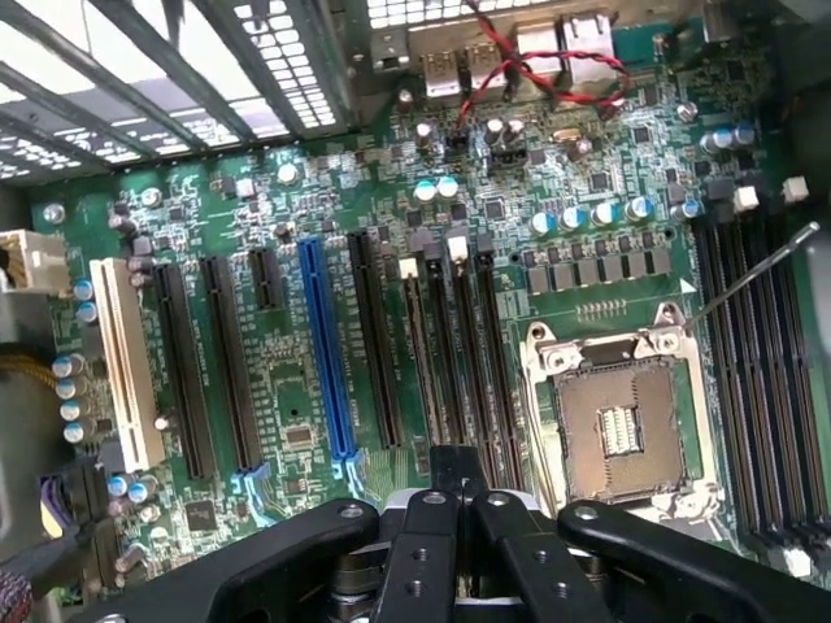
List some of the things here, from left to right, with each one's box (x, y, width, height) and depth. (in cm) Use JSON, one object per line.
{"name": "white plastic connector", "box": [0, 230, 70, 66], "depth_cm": 19.4}
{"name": "cylindrical capacitor", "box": [52, 353, 34, 26], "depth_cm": 20.7}
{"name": "cylindrical capacitor", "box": [73, 279, 22, 22], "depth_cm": 20.7}
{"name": "cylindrical capacitor", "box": [75, 301, 24, 23], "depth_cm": 20.7}
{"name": "beige expansion slot", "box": [90, 258, 75, 214], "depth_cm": 20.1}
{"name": "cylindrical capacitor", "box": [108, 474, 30, 24], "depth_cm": 20.9}
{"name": "cylindrical capacitor", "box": [114, 544, 33, 30], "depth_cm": 21.3}
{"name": "cylindrical capacitor", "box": [127, 475, 31, 29], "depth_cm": 20.9}
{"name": "black RAM slot", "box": [153, 263, 63, 216], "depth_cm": 21.0}
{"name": "black RAM slot", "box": [200, 256, 62, 215], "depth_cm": 20.8}
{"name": "black RAM slot", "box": [248, 247, 35, 63], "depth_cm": 20.6}
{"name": "blue expansion slot", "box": [299, 238, 58, 224], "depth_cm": 20.8}
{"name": "black RAM slot", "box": [348, 231, 56, 218], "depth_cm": 20.6}
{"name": "black RAM slot", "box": [426, 260, 40, 185], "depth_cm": 21.3}
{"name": "black RAM slot", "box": [477, 252, 48, 239], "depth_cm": 21.2}
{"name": "cylindrical capacitor", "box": [484, 118, 21, 26], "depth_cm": 20.3}
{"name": "cylindrical capacitor", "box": [528, 212, 28, 26], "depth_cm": 20.7}
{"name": "cylindrical capacitor", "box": [560, 206, 26, 25], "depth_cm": 20.7}
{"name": "cylindrical capacitor", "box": [626, 197, 28, 25], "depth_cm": 20.7}
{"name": "cylindrical capacitor", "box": [700, 128, 34, 26], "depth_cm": 20.8}

